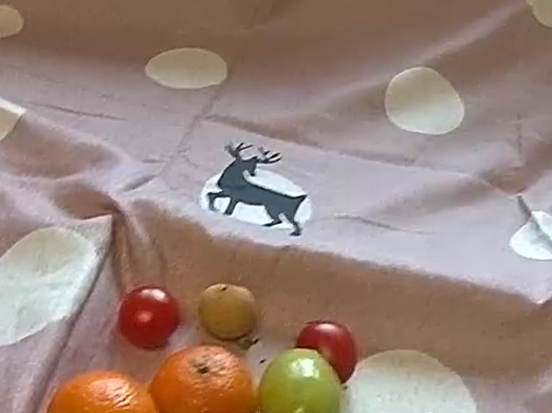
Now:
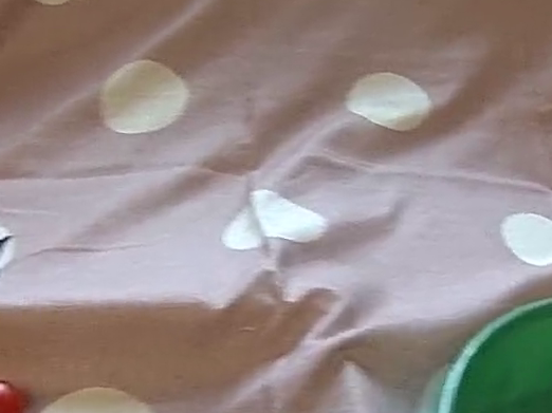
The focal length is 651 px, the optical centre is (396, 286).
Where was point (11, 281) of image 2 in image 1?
[321, 235]
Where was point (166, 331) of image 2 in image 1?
[487, 313]
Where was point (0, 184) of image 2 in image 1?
[285, 145]
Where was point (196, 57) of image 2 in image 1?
[470, 76]
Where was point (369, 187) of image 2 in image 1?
out of view
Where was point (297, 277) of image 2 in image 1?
out of view
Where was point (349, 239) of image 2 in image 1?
out of view
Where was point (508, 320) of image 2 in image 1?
out of view
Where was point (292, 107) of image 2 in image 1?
out of view
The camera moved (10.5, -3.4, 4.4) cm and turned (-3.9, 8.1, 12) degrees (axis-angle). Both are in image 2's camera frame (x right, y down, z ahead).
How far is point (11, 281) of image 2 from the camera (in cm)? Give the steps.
Same point in image 1: (321, 235)
Lens distortion: too large to triangulate
Depth by eye ~ 30.4 cm
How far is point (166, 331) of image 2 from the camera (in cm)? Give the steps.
Same point in image 1: (487, 313)
Lens distortion: too large to triangulate
Depth by eye ~ 28.6 cm
